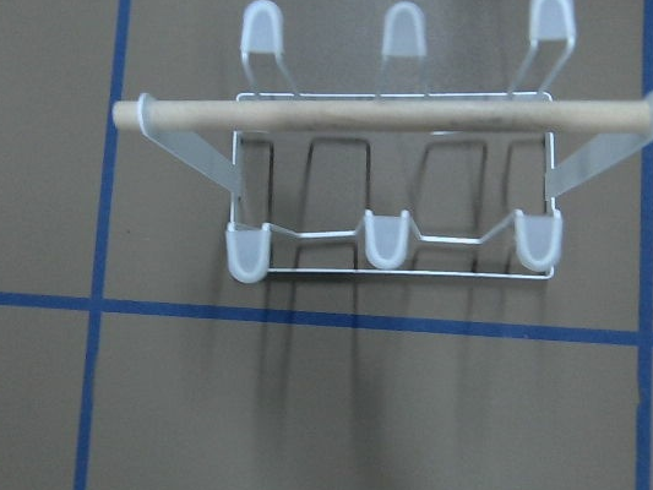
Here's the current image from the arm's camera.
Q: What's the as-the-crow-flies distance from the spot at pixel <641, 26> to the spot at pixel <482, 250>? Give it in centimetres. Leave out the unit.
A: 20.0
Q: What's the as-the-crow-flies distance from the spot at pixel <292, 238> to the spot at pixel <282, 360>? Give it in centimetres. Leave out the unit.
A: 9.0
Q: distance from camera to the spot at pixel <388, 266>? Give it in centimetres. Leave out the unit.
A: 25.6
